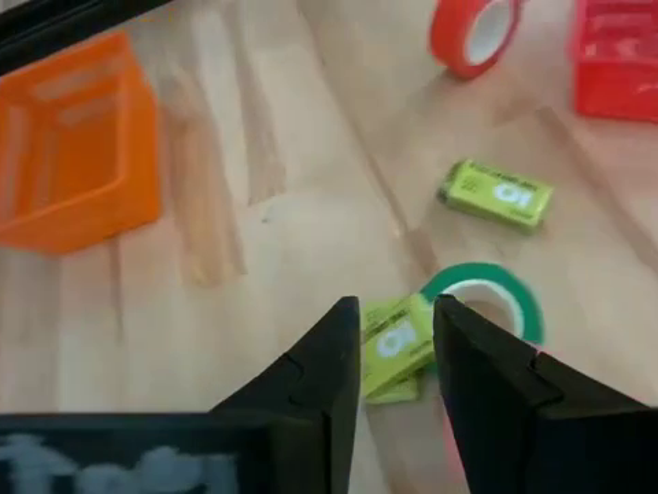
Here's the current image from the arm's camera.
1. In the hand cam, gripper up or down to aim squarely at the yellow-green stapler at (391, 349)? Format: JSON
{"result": "down"}
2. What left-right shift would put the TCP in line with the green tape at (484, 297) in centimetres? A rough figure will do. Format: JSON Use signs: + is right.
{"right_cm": 6}
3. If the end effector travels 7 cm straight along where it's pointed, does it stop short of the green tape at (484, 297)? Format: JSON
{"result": true}
